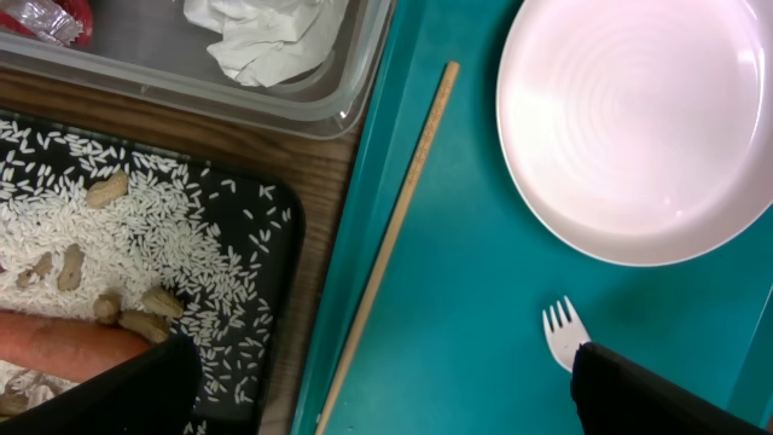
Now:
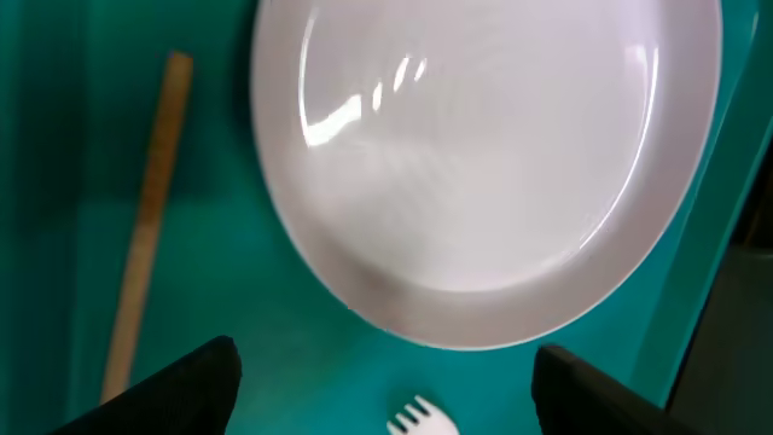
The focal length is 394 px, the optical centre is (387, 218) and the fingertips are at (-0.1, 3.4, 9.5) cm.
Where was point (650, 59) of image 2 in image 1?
[758, 63]
